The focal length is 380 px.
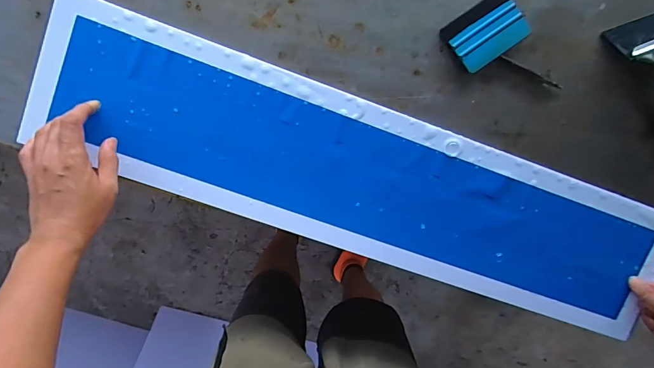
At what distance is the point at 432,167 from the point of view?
51.8 cm

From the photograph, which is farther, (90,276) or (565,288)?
(90,276)

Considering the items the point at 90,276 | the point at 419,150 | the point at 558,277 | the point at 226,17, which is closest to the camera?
the point at 226,17

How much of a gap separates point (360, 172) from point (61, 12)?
418 mm

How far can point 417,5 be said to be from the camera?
47.6 centimetres

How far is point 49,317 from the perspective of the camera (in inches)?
13.91

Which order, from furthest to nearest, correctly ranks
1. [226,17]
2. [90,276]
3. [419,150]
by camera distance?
[90,276]
[419,150]
[226,17]

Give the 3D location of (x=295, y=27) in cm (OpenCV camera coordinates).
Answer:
(-4.1, -19.9, 46.9)

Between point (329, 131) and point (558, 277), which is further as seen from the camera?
point (558, 277)

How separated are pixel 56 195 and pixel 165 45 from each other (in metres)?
0.209

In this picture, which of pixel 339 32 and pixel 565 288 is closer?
pixel 339 32

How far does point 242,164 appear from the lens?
0.494 meters

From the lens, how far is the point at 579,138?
21.30 inches

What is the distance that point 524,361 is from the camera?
1533mm

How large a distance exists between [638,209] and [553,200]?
0.413 ft

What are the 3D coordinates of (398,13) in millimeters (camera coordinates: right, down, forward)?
(91, -218, 476)

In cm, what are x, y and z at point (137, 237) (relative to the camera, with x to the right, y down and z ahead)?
(-63.4, 17.6, 126.9)

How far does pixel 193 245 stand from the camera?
1.284 m

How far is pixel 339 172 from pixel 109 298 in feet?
3.803

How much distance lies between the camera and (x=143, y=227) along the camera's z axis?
4.146 feet

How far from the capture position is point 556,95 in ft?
1.672

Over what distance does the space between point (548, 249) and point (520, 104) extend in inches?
8.47

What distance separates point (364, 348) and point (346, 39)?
0.489 meters
